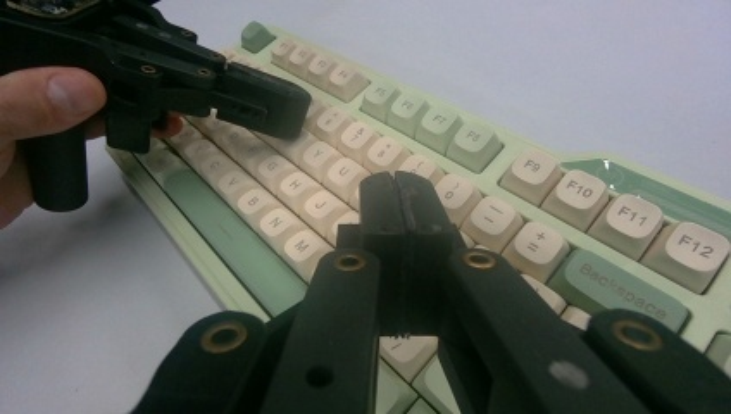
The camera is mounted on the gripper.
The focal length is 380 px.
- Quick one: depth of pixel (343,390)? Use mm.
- 46 millimetres
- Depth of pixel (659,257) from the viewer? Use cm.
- 12 centimetres
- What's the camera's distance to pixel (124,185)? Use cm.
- 24 centimetres
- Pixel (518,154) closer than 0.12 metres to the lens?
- nope
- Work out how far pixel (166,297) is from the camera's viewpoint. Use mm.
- 189 millimetres
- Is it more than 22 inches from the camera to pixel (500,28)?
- nope
